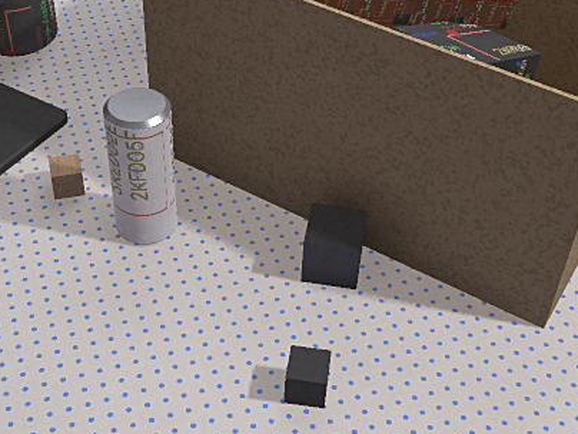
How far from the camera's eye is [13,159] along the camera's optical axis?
0.874m

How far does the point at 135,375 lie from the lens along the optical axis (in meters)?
0.714

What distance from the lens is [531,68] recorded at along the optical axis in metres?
0.797

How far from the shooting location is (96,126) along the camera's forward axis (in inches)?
36.47

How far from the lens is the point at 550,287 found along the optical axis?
732 mm

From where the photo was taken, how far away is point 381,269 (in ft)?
2.633

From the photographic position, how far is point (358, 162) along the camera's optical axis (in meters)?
0.766

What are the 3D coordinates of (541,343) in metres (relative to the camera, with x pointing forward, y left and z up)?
(0.752, -0.203, -0.101)

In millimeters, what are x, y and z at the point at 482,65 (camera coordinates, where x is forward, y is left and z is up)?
(645, -135, 106)

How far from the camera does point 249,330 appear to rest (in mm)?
750

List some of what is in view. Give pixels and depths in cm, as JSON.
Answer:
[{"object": "cube", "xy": [334, 245], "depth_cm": 75.5}]
